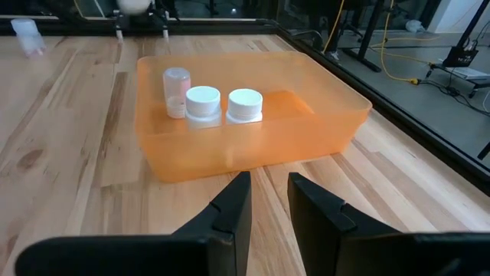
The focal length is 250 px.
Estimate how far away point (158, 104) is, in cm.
36.3
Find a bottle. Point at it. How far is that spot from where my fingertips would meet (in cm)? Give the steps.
Where the fingertips would meet: pixel (272, 182), depth ≈ 10.9 cm
Bottle: pixel (243, 112), depth ≈ 25.0 cm
Ahead = object depth - fingertip depth = 25.0 - 10.9 = 14.1 cm
Right of the fingertips ≈ -1.5 cm
Down from the fingertips ≈ -4.6 cm
Distance = √(ahead² + right² + down²) = √(14.1² + (-1.5)² + (-4.6)²) = 14.9 cm
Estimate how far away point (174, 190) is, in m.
0.247
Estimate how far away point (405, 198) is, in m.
0.261
